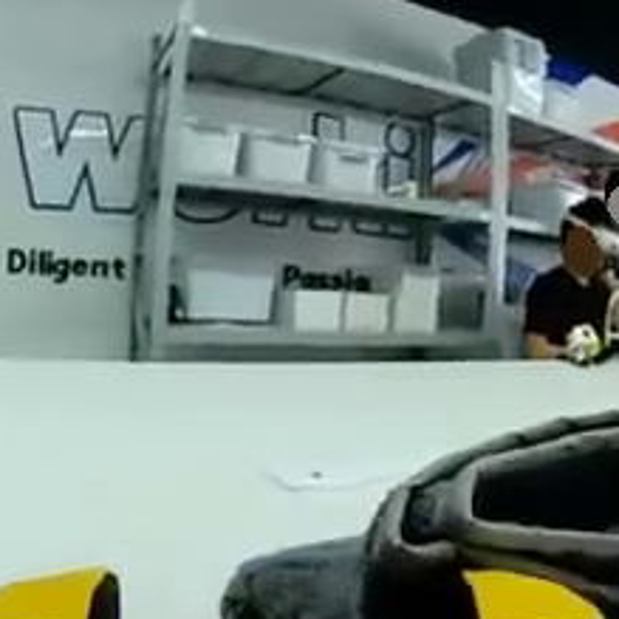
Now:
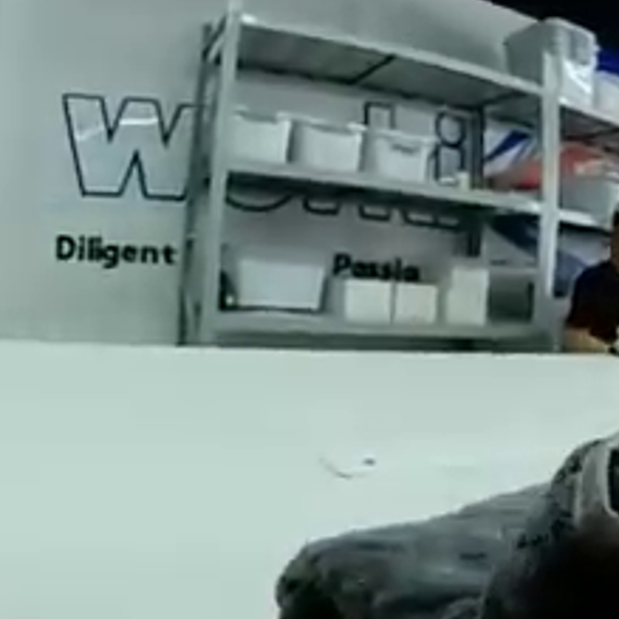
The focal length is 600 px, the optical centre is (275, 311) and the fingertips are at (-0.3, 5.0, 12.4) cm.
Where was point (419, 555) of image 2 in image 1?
[344, 573]
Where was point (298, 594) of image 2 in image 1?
[239, 612]
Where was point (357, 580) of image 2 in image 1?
[286, 600]
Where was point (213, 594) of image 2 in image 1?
[168, 610]
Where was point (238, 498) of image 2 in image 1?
[188, 515]
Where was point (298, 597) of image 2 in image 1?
[239, 615]
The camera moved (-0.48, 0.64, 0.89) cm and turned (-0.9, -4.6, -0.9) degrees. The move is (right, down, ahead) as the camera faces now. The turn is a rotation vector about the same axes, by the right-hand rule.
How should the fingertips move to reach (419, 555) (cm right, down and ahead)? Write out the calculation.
Same point in image 1: (344, 573)
Lens distortion: too large to triangulate
Depth ≈ 17.8 cm
Right of the camera ≈ 4.7 cm
Down from the camera ≈ 7.9 cm
From the fingertips = (right, down, depth) - fingertips = (4.7, 7.9, 17.8) - (-0.3, 5.0, 12.4) = (5.0, 2.9, 5.4) cm
Between the fingers? no
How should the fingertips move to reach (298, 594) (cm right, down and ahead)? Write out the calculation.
Same point in image 1: (239, 612)
Lens distortion: too large to triangulate
Depth ≈ 19.5 cm
Right of the camera ≈ 0.8 cm
Down from the camera ≈ 10.0 cm
From the fingertips = (right, down, depth) - fingertips = (0.8, 10.0, 19.5) - (-0.3, 5.0, 12.4) = (1.1, 5.0, 7.1) cm
Between the fingers? no
